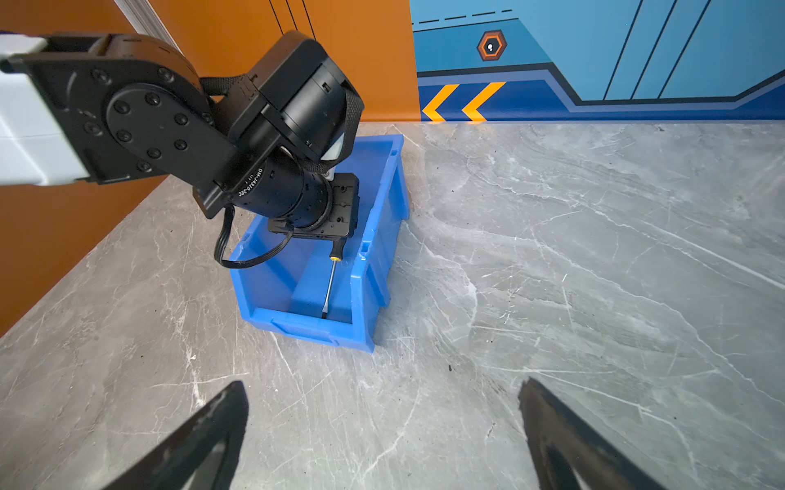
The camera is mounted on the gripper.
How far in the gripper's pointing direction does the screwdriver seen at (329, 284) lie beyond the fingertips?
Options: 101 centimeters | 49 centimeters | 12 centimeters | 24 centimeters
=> 24 centimeters
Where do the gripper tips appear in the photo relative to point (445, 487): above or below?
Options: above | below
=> above
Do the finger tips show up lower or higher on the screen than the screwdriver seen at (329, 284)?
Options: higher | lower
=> lower
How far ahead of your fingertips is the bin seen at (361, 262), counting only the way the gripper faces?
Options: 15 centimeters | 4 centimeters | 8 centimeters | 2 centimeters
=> 15 centimeters
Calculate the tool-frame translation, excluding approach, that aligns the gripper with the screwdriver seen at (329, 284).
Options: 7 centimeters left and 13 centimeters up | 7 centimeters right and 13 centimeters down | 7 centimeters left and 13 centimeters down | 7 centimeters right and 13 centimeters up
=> 7 centimeters left and 13 centimeters down
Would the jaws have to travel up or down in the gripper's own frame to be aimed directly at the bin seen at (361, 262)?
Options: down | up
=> down
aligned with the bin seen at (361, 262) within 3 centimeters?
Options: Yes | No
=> No
